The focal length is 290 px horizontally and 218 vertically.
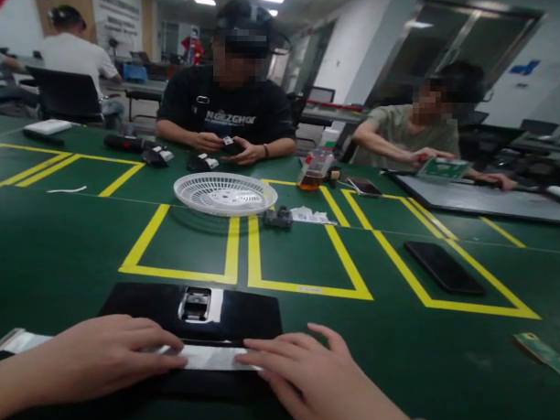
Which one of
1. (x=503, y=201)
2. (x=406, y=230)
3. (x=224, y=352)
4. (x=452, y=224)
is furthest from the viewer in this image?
(x=503, y=201)

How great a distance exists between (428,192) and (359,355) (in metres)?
0.809

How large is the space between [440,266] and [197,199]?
499mm

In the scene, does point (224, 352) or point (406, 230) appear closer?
point (224, 352)

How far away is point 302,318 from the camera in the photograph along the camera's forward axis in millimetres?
381

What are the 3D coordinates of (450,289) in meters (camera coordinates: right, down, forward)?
(0.280, 0.180, 0.532)

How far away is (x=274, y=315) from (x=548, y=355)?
37.4cm

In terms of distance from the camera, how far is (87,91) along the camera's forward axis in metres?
1.947

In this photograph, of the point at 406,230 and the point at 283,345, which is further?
the point at 406,230

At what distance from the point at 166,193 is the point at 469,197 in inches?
36.56

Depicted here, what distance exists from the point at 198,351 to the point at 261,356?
70 mm

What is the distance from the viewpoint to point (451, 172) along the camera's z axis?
1142 millimetres

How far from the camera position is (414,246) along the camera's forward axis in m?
0.655

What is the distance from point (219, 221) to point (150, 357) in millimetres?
387

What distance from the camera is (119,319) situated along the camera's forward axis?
0.260 meters

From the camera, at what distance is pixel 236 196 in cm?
65.2

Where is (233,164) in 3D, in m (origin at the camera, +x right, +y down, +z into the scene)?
(-0.148, -0.179, 0.896)

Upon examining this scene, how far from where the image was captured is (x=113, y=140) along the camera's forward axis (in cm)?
84.5

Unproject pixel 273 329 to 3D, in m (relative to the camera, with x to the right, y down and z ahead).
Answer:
(-0.009, 0.195, 0.346)

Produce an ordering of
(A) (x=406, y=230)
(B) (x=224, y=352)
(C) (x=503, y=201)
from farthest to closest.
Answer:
(C) (x=503, y=201)
(A) (x=406, y=230)
(B) (x=224, y=352)

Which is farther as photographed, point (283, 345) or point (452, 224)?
point (452, 224)

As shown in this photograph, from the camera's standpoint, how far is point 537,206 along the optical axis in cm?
107.8

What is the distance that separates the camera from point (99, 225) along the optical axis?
517 mm
